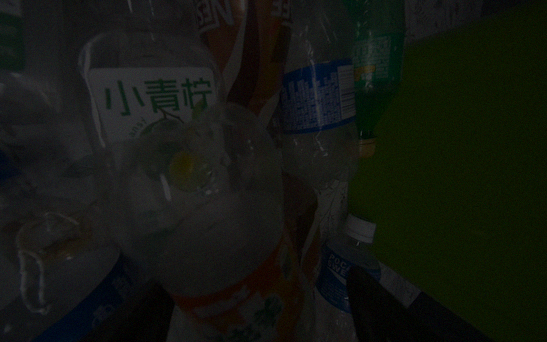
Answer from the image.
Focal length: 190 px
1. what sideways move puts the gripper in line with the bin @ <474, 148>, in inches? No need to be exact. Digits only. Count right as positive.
6
